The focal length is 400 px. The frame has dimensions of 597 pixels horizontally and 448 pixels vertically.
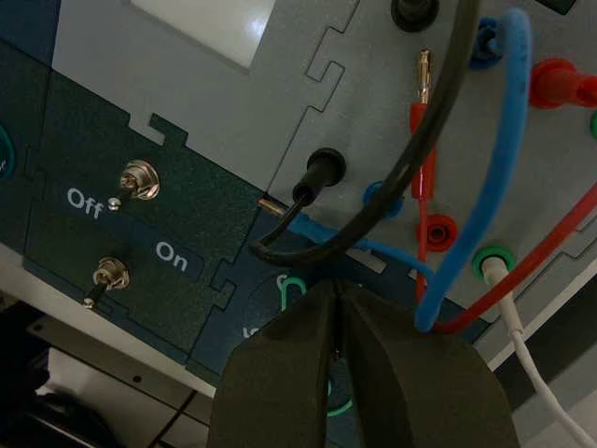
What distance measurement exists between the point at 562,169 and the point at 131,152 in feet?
0.517

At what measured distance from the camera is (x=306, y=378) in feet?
0.242

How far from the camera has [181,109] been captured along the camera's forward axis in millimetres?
151

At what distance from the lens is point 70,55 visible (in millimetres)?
156

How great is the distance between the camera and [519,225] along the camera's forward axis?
0.431 feet

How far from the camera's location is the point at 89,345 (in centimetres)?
50.6

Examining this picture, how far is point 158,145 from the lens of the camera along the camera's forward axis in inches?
6.29

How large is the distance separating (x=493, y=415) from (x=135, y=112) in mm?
153

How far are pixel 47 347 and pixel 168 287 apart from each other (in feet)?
1.379

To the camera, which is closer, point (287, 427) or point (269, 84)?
point (287, 427)

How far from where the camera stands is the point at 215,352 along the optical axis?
0.194 metres

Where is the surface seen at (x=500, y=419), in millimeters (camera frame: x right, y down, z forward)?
(36, 34, 68)

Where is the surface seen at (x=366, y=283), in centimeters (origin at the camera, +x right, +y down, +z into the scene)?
(2.7, 2.3, 15.7)

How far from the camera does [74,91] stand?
16.1cm

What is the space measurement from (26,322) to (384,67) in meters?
0.561

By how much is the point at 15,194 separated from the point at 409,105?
0.184 m

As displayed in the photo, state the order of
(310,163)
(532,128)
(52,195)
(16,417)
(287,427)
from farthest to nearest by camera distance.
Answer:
(16,417) > (52,195) > (310,163) > (532,128) > (287,427)

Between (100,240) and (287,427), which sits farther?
(100,240)

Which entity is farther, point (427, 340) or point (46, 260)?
point (46, 260)

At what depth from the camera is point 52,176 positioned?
0.595ft

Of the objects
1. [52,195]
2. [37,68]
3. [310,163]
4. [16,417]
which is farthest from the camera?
[16,417]

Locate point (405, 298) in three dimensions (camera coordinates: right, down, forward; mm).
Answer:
(42, 29, 154)

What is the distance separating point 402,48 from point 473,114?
3.0 cm
